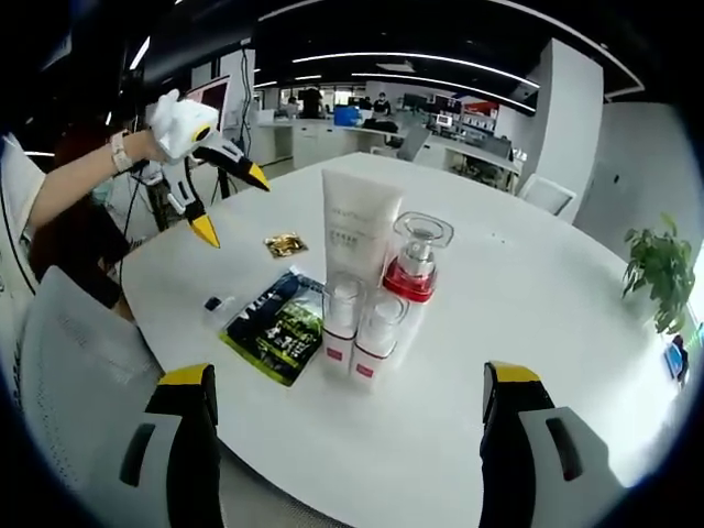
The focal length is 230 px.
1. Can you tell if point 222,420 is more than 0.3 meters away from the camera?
Nope.
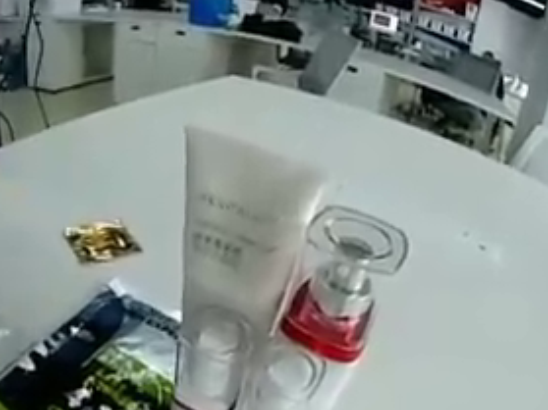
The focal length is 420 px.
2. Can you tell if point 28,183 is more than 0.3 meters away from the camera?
Yep.
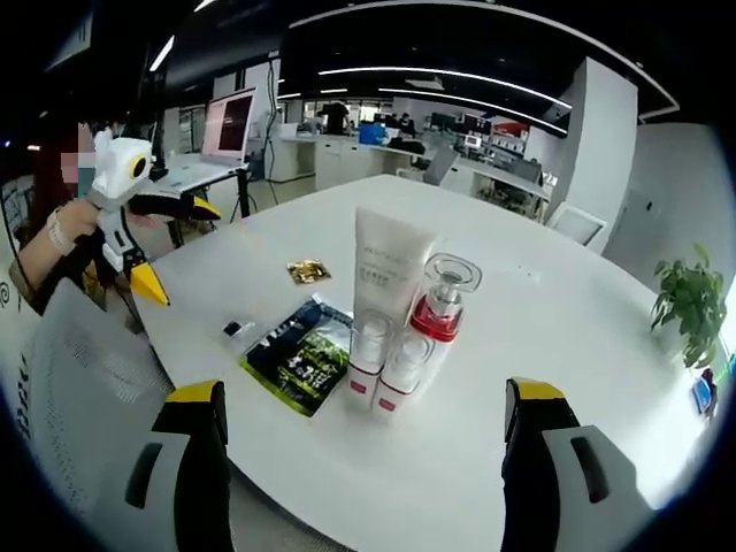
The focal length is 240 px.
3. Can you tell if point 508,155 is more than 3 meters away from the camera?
Yep.
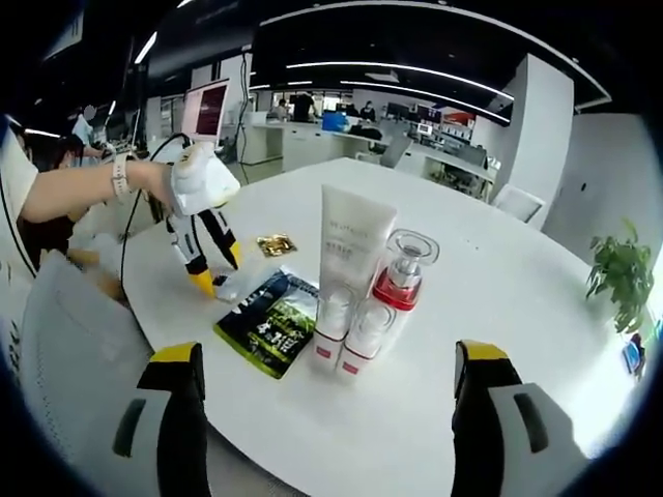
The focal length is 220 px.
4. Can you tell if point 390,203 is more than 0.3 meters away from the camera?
Yep.
